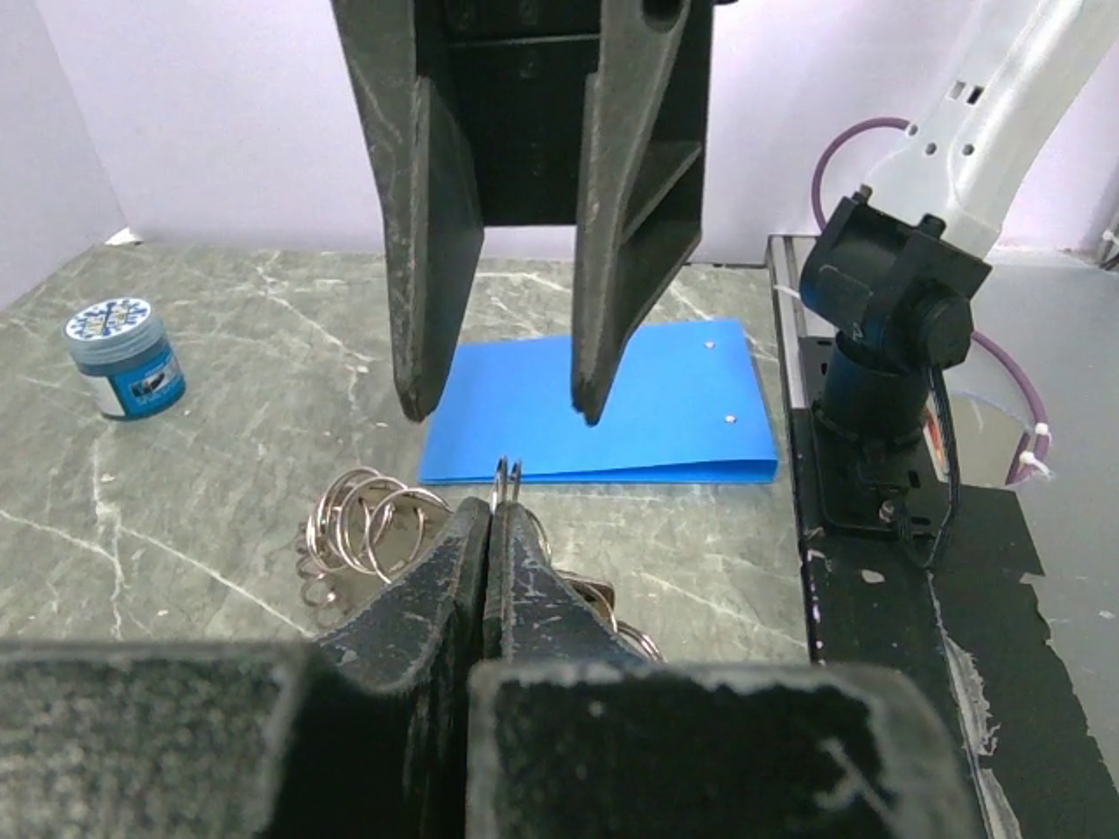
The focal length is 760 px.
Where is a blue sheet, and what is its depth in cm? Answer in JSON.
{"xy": [679, 432], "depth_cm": 48.7}
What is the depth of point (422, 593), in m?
0.10
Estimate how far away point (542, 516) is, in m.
0.46
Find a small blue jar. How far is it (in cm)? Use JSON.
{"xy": [118, 345], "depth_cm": 52.4}
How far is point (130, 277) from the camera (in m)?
0.74
